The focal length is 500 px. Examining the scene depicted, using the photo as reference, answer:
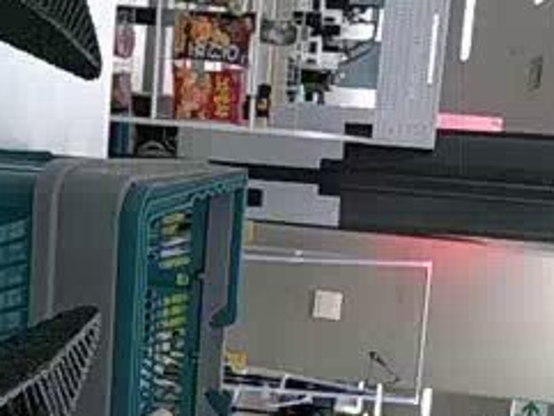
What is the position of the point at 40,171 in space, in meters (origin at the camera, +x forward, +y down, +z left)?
(0.269, -0.020, 0.126)

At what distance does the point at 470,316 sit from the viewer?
223.7 cm

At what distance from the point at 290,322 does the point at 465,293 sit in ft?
2.651

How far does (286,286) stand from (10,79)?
1914 millimetres

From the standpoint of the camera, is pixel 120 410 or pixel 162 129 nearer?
pixel 120 410

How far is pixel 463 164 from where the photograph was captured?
149.9 centimetres

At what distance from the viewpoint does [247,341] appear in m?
2.366

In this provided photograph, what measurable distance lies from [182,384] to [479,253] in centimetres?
193.1

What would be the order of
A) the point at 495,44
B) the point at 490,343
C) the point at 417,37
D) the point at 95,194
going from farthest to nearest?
1. the point at 495,44
2. the point at 490,343
3. the point at 417,37
4. the point at 95,194

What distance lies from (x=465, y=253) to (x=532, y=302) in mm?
365

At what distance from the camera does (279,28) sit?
1.326 metres

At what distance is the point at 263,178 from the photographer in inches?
59.97

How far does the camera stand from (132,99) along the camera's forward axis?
6.001 feet

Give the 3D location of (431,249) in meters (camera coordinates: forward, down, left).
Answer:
(2.243, 0.187, -0.700)

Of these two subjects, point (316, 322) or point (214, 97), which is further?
point (316, 322)

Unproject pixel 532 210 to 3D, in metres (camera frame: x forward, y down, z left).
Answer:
(1.498, 0.007, -0.784)

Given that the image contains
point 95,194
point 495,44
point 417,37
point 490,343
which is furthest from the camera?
point 495,44

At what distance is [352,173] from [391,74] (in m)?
0.338

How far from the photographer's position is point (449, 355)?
7.425 feet

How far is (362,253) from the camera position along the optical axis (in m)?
2.287

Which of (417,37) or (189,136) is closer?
(417,37)

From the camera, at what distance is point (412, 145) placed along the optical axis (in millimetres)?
1531

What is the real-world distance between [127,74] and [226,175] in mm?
1386
